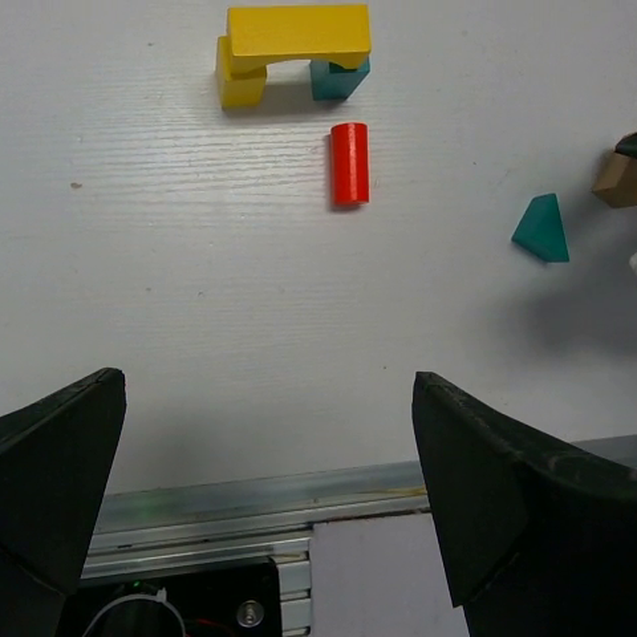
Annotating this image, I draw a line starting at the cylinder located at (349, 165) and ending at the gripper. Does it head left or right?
left
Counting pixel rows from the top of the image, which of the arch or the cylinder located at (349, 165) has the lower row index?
the arch
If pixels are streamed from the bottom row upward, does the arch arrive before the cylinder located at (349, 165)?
no
